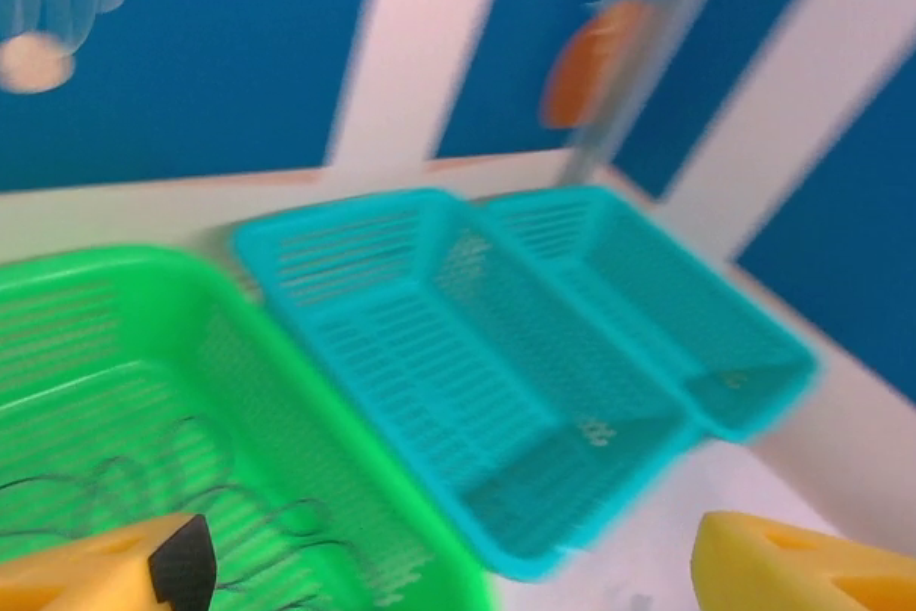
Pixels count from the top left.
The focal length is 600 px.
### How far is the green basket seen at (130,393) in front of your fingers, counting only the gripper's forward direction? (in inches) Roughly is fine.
12 in

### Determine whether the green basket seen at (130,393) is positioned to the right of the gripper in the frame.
nope

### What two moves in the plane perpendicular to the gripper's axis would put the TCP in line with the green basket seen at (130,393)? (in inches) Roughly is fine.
9 in left, 7 in down

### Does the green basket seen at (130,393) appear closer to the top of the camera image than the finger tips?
yep

